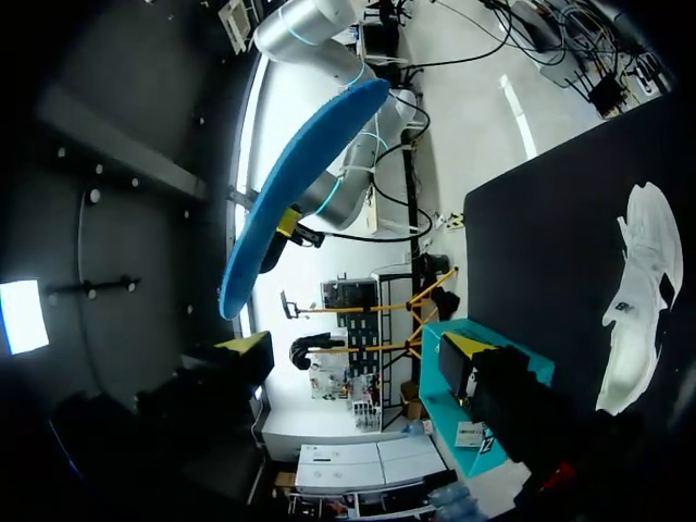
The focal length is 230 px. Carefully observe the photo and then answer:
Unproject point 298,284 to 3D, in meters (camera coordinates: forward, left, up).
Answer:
(3.125, 0.804, -0.436)

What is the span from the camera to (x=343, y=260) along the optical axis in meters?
3.152

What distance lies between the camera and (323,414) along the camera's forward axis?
3088 mm

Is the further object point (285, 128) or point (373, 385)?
point (285, 128)

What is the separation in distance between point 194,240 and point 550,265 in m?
3.649

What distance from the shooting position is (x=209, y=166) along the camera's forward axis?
8.976ft

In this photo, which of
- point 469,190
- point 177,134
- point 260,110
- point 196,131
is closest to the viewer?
point 469,190

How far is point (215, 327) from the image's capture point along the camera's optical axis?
2785mm

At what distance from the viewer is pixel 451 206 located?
2.208 meters

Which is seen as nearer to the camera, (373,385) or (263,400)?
(373,385)

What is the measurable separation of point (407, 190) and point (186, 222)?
3337 millimetres

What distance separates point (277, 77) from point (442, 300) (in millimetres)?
4465

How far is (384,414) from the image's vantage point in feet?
9.999

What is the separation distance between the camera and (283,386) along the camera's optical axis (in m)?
3.167

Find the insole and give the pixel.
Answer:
(299, 185)

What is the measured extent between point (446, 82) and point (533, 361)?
2629 mm

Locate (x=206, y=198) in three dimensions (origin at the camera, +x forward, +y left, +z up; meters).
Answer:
(2.697, 2.138, 0.784)

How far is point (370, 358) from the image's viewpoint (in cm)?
269.7

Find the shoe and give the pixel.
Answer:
(643,295)
